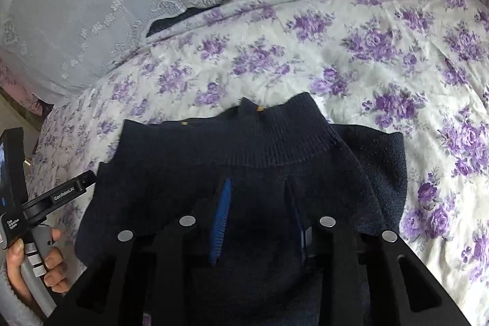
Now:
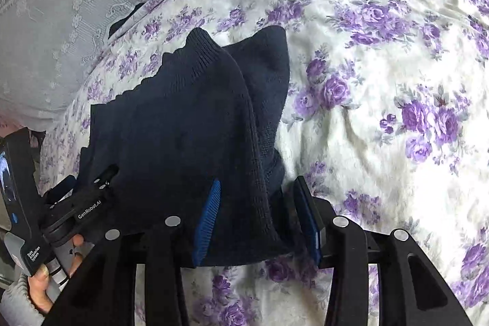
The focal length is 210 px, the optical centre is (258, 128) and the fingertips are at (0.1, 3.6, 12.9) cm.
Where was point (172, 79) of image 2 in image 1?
[263, 146]
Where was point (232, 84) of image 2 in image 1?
[360, 194]
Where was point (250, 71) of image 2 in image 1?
[375, 182]
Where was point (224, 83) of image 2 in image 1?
[349, 189]
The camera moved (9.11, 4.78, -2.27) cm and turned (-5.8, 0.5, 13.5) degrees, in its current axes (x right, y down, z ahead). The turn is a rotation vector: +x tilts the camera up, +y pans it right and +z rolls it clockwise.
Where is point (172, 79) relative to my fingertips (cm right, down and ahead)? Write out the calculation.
Same point in image 1: (263, 146)
Lens distortion: small
Without the rotation = (263, 146) rotated by (5.8, -0.5, -13.5) degrees = (263, 123)
Disparity in x = 263 - 172 = 91 px
Pixels from centre = 263 - 258 = 5 px
Depth = (focal length * move right - pixels from centre * move ahead) / disparity = (210 * 9.11 - 5 * (-2.27)) / 91 = (1913.1 - (-11.35)) / 91 = 1924.45 / 91 = 21.1 cm
Right of the camera ~ -9.4 cm
Down from the camera ~ -5.4 cm
From the fingertips = (right, down, depth) - fingertips = (-9.4, -5.4, 21.1) - (0.1, 3.6, 12.9) = (-9.5, -9.0, 8.2) cm
Is that point where the fingertips would close? no
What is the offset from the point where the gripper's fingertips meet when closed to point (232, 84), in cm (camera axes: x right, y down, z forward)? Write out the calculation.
Same point in image 1: (360, 194)
Lens distortion: too large to triangulate
Depth ~ 14.7 cm
Right of the camera = (x - centre x) * depth / focal length = (232 - 258) * 14.7 / 210 = -1.8 cm
Down from the camera = (y - centre y) * depth / focal length = (84 - 128) * 14.7 / 210 = -3.1 cm
From the fingertips = (right, down, depth) - fingertips = (-1.8, -3.1, 14.7) - (0.1, 3.6, 12.9) = (-1.9, -6.7, 1.8) cm
Is that point where the fingertips would close? no
